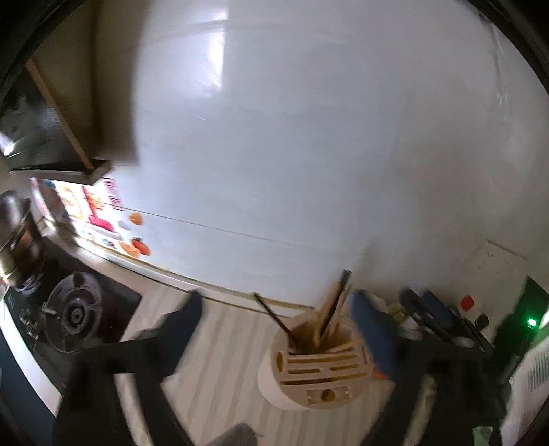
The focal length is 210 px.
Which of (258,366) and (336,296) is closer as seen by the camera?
(336,296)

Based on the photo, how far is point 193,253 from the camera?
1.283ft

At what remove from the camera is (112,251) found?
0.469m

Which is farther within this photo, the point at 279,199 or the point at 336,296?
the point at 279,199

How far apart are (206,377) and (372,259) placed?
0.391 meters

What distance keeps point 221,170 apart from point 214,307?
1.100ft

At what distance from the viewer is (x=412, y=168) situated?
0.208m

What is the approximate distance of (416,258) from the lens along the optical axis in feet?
0.984

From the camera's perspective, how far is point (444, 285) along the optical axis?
0.330 metres

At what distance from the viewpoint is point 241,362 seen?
37.4cm

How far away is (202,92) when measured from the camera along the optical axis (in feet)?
0.626

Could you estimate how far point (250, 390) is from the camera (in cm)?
33.0

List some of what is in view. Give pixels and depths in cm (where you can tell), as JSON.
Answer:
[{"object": "gas stove", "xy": [74, 315]}, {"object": "white tiled wall", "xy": [309, 153], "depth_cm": 22.7}, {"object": "cream utensil holder", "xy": [312, 371], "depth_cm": 21.9}]

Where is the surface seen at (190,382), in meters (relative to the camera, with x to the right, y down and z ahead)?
(-0.175, 0.304, 0.319)

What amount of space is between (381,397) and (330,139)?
52.1 centimetres

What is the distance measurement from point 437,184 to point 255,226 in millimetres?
271

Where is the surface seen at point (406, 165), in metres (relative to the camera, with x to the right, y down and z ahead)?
(0.155, -0.079, 0.209)

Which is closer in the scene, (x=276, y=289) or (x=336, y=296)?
(x=336, y=296)
